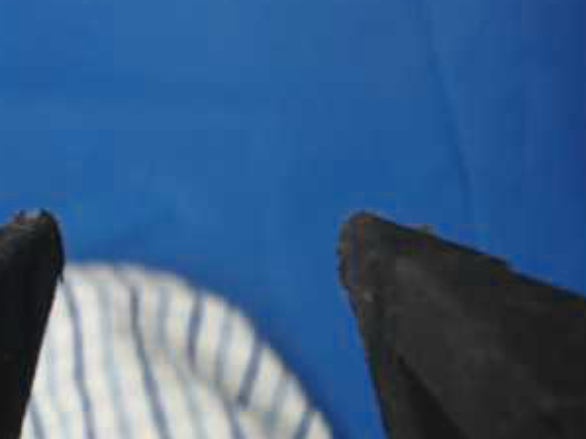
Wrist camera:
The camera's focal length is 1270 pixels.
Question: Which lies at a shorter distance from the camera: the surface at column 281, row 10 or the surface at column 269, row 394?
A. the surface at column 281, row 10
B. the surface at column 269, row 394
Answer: B

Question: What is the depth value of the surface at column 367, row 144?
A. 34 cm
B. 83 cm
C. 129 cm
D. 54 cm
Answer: D

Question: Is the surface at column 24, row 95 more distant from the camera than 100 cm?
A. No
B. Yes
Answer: A

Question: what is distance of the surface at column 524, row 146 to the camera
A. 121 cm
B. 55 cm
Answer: B

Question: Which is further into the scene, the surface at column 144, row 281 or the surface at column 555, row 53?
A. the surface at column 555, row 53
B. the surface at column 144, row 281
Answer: A

